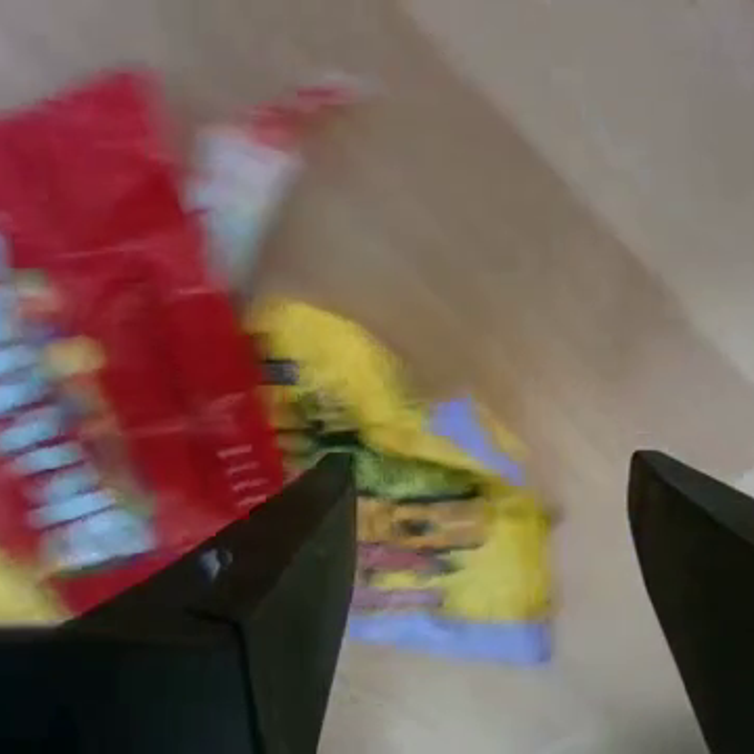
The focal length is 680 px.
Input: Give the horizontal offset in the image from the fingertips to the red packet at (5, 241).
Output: For the fingers to line up with the red packet at (5, 241), the hand should shift 0.08 m to the left.
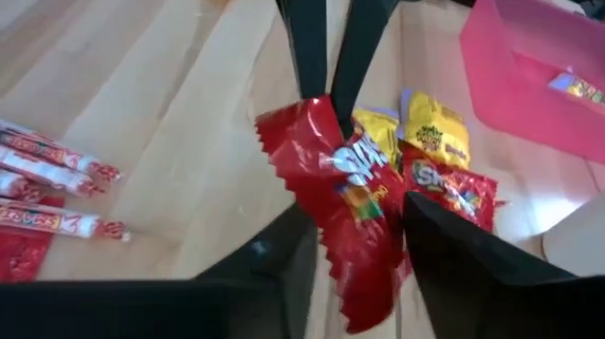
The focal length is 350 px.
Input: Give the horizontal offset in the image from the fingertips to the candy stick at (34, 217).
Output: For the fingers to line up with the candy stick at (34, 217), the hand should shift 0.16 m to the left.
